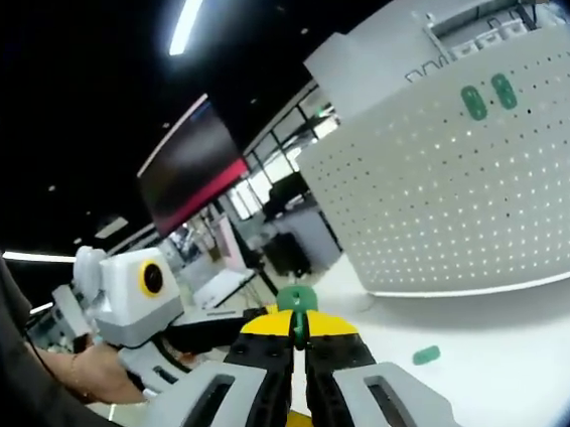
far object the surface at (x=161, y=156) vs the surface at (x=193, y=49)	The surface at (x=193, y=49).
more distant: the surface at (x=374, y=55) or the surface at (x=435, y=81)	The surface at (x=374, y=55).
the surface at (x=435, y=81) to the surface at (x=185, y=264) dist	16.7 feet.
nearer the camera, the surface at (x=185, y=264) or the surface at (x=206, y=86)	The surface at (x=206, y=86).
